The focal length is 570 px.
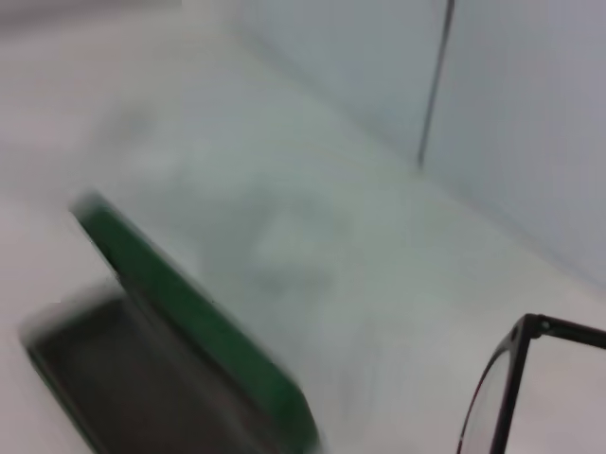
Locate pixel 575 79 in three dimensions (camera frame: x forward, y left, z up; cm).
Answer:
(34.3, -15.7, 8.8)

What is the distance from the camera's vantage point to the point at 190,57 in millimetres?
556

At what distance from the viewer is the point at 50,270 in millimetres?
359

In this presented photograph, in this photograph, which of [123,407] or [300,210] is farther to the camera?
[300,210]

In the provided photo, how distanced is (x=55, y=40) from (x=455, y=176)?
0.400m

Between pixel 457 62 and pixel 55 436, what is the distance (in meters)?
0.341

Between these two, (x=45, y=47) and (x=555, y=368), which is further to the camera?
(x=45, y=47)

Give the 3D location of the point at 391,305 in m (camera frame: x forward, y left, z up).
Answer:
(0.361, -0.052, -0.048)

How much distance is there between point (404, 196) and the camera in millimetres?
436

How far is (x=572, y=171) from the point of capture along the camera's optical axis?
1.212 ft

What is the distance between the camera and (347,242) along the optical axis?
1.304ft

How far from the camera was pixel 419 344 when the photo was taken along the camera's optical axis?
34.2 cm

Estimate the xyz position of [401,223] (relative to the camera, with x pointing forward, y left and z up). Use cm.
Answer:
(41.5, -6.7, 0.4)

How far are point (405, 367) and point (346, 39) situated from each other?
291mm

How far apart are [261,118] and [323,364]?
0.245 metres

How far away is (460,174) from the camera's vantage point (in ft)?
1.478

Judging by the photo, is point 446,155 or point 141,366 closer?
point 141,366

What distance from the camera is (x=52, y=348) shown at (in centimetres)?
31.6

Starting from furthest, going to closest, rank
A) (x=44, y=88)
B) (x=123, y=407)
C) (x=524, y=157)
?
(x=44, y=88) → (x=524, y=157) → (x=123, y=407)

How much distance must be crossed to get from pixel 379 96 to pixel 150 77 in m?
0.209

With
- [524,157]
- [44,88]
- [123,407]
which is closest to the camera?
[123,407]

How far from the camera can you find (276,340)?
0.336m

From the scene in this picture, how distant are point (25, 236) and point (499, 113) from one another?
327 millimetres
